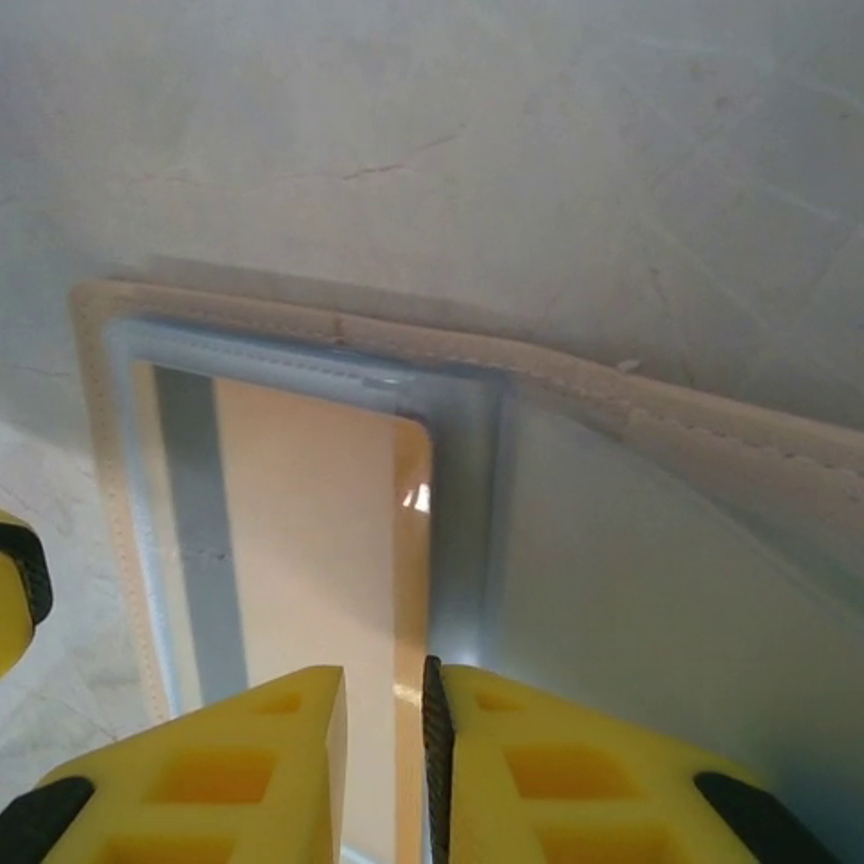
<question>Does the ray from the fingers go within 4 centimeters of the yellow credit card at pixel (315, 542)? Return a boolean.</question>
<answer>true</answer>
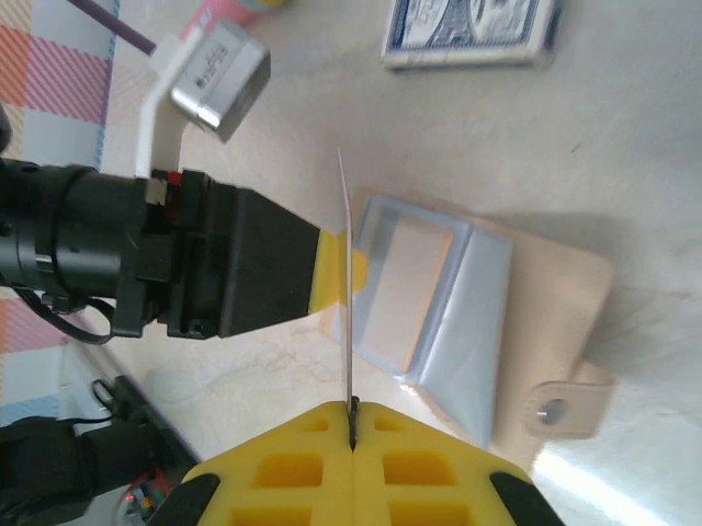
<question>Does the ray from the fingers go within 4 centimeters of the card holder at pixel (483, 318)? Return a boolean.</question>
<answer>false</answer>
